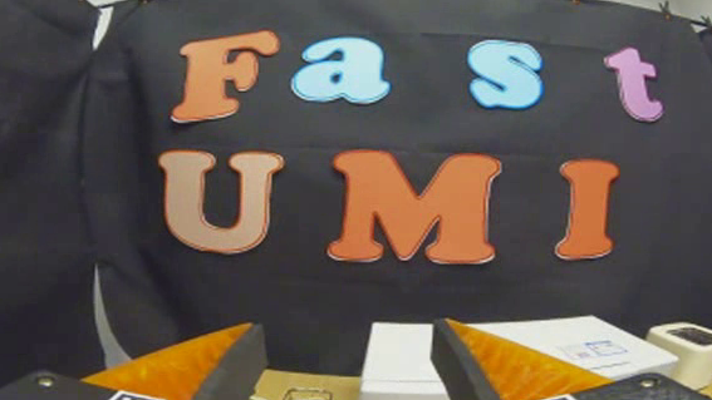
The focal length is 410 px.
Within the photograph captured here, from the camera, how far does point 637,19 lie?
0.837 m

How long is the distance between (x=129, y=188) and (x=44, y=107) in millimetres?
367

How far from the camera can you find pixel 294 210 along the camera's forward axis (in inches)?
36.44

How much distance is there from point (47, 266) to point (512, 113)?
1.226 metres

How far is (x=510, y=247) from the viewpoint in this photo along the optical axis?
2.887ft

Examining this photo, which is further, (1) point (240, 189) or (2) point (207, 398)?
(1) point (240, 189)

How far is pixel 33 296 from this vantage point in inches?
28.12

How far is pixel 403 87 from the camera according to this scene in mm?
936

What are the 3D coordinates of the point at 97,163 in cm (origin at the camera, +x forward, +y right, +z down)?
(96.9, -73.6, -10.5)

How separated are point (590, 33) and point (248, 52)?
0.947m

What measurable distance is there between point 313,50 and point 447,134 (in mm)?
414

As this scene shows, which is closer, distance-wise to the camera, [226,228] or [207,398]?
[207,398]

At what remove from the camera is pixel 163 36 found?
982 millimetres

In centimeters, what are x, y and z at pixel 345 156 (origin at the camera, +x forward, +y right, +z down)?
(92.2, -2.3, -11.5)

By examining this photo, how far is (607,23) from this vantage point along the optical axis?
86.6 cm

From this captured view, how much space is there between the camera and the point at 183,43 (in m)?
0.976

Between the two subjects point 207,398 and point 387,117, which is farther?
point 387,117

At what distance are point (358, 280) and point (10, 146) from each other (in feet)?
3.039

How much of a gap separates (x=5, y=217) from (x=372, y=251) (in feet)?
2.883

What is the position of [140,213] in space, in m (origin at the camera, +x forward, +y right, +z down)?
(1.009, -0.603, 0.053)

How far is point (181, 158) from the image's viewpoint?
965 mm
